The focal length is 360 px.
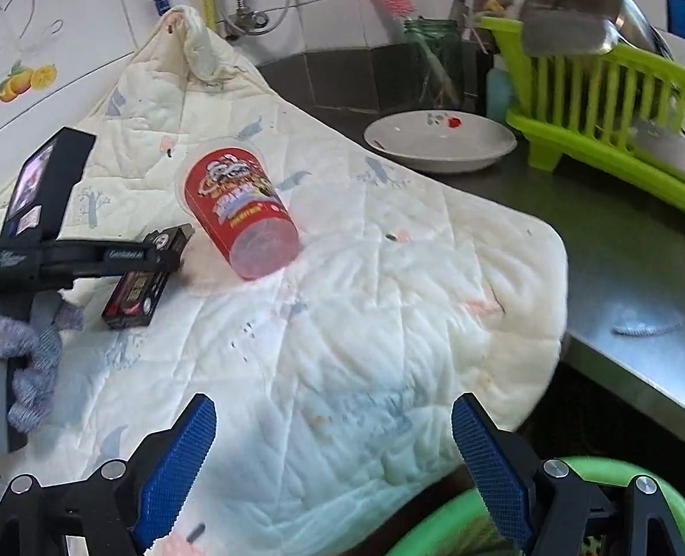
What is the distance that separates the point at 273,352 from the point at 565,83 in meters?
0.378

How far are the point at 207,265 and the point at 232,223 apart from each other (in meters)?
0.073

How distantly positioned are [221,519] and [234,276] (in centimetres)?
18.6

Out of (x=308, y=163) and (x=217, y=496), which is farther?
(x=308, y=163)

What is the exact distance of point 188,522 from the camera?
0.141 metres

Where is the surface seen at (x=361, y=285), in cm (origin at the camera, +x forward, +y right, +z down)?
(24.8, 1.3, 0.5)

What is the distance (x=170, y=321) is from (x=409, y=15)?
579 millimetres

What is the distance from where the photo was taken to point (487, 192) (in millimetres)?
340

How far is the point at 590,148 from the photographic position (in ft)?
0.945

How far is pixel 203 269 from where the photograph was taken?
29.4 cm

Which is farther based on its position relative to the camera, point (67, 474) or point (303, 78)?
point (303, 78)

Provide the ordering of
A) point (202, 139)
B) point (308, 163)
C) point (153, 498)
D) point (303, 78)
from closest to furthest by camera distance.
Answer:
point (153, 498) < point (308, 163) < point (202, 139) < point (303, 78)

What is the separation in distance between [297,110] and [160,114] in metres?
0.181

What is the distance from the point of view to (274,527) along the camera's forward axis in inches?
6.01

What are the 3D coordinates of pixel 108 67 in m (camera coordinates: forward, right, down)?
(0.388, -0.353, -0.335)

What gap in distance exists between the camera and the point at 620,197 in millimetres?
313

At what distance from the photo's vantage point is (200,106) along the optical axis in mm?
421

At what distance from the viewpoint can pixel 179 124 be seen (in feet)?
1.344

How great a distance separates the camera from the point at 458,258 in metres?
0.252

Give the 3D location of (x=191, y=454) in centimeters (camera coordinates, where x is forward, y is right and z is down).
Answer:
(8.9, -4.5, 5.2)

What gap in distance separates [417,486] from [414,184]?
26.9 cm

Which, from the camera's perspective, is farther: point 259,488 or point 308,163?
point 308,163

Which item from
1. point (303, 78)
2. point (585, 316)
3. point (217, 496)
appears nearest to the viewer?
point (217, 496)
